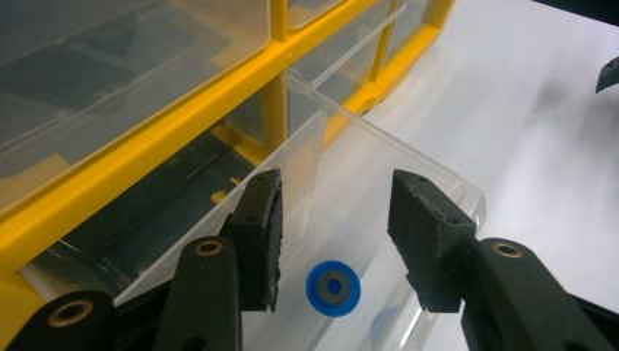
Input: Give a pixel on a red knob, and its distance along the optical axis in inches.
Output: no red knob visible
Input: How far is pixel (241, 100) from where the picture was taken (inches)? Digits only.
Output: 5.1
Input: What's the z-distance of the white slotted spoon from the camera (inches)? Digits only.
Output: white slotted spoon not visible
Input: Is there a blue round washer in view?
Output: yes
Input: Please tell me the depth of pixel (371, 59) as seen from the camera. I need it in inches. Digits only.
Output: 9.8
